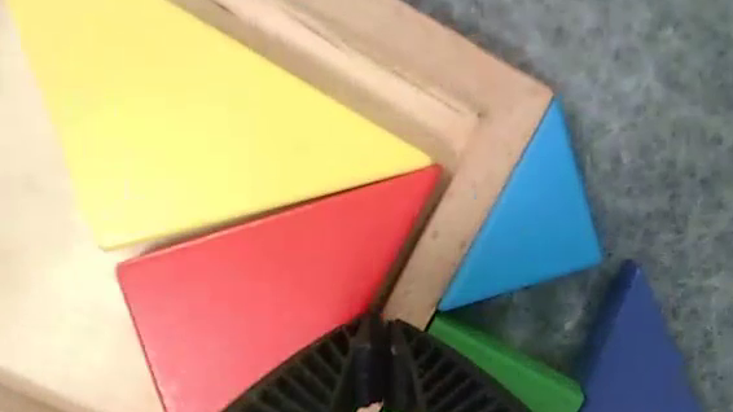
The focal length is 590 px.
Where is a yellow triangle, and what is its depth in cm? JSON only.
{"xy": [196, 112], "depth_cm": 11.6}
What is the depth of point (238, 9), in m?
0.117
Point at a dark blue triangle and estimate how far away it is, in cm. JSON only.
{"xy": [641, 397], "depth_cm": 12.8}
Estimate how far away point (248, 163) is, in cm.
11.8
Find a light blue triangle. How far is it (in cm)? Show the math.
Position in the image: (531, 222)
Opposite edges: (495, 203), (598, 261)
Size in pixels = sqrt((598 - 495)^2 + (261 - 203)^2) = 118 px
Real size: about 2.5 cm
Distance = focal length * real size / size in pixels = 590 * 2.5 / 118 = 12.5 cm
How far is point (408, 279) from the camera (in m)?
0.121
